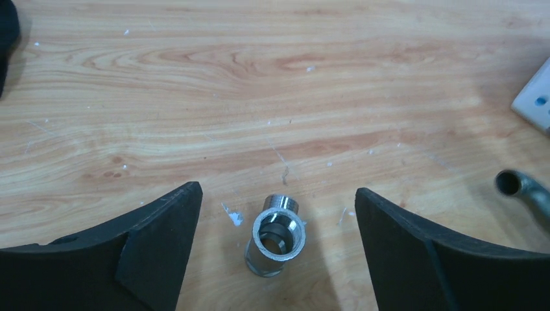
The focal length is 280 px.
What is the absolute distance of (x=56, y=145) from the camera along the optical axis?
0.176 metres

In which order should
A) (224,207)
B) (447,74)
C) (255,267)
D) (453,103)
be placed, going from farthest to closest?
(447,74), (453,103), (224,207), (255,267)

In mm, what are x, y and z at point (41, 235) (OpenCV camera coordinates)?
(-128, 42, 149)

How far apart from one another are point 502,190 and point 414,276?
0.156 metres

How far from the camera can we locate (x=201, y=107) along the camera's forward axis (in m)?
0.214

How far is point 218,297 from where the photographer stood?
0.493ft

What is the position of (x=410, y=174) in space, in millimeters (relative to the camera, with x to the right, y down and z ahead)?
(103, 13, 220)

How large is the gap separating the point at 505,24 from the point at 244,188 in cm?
45.9

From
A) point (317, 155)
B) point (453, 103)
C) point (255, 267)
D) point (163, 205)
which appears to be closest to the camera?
point (163, 205)

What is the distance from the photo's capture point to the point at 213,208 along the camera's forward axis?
175 millimetres

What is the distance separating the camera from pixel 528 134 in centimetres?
27.6

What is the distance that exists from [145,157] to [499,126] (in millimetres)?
321

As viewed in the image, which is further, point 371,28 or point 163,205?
point 371,28

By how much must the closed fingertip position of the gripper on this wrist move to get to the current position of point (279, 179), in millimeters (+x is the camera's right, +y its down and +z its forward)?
(1, -4, 46)

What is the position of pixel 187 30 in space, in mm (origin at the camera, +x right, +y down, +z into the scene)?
(-86, -118, 257)

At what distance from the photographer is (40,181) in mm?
163

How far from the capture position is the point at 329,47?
286 millimetres

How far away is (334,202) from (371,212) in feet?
0.226

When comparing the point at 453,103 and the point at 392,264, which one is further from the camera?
the point at 453,103

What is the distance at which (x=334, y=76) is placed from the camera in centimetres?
26.3

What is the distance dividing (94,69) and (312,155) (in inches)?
7.09

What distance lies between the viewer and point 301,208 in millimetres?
187

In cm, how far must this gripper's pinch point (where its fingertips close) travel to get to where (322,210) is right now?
5.2

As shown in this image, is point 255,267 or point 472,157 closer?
point 255,267

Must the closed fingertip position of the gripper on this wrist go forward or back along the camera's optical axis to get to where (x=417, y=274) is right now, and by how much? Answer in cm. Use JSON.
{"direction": "back", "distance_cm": 6.5}

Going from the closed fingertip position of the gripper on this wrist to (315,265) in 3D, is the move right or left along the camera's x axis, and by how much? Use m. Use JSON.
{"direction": "right", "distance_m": 0.022}

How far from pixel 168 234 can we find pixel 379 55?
0.911 feet
